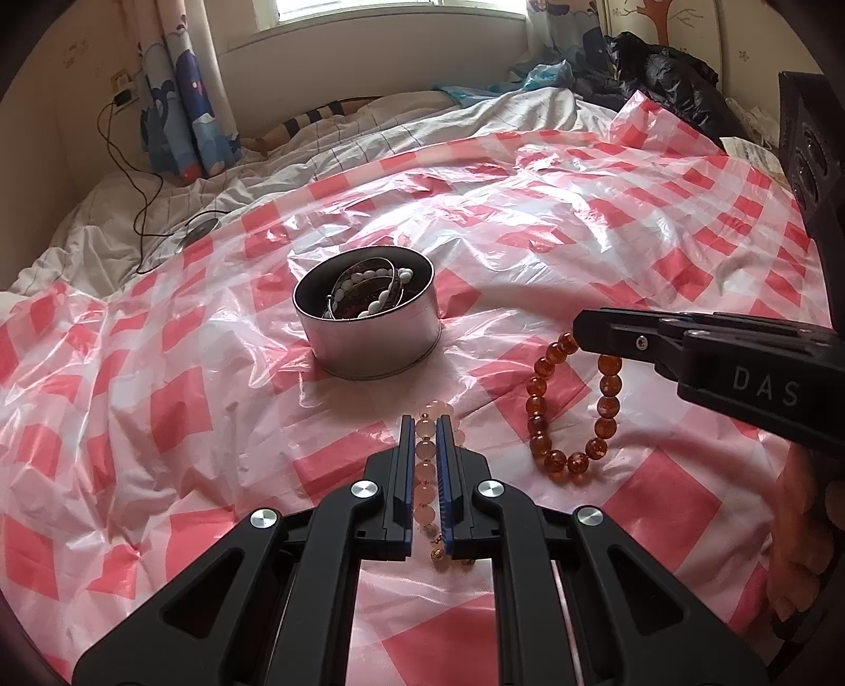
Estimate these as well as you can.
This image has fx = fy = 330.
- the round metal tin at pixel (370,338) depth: 19.0 cm
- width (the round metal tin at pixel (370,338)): 8.6 cm
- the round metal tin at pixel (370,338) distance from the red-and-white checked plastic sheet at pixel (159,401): 17.9 cm
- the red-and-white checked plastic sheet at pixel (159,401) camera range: 18.9 cm
